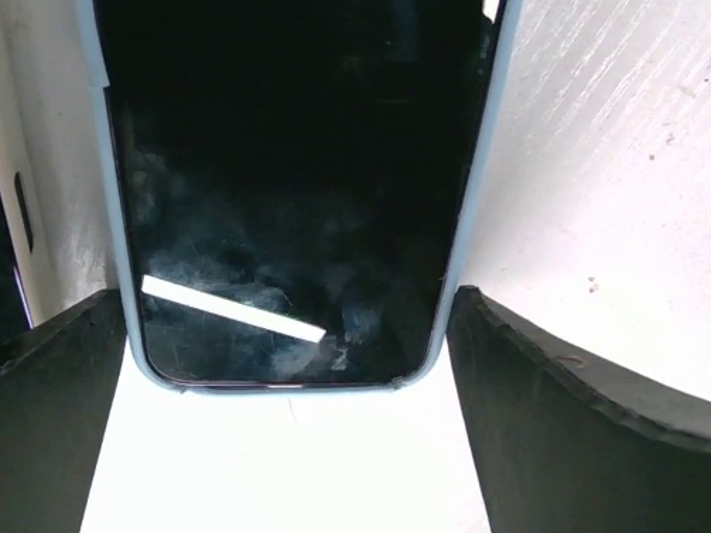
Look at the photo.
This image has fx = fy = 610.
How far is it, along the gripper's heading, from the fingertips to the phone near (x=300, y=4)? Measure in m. 0.015
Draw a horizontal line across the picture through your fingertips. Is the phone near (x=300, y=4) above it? yes
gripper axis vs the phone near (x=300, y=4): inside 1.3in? no
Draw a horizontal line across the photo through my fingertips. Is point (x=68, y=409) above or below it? below
